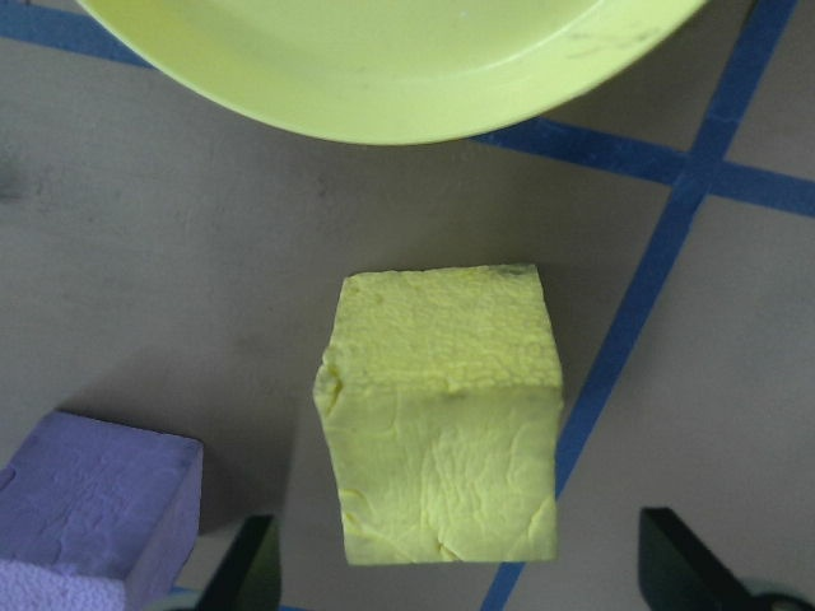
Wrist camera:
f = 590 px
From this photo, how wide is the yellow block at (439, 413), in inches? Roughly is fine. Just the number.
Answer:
2
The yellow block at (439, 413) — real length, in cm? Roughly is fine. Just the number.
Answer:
8
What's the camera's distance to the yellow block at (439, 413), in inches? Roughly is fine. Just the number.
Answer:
5
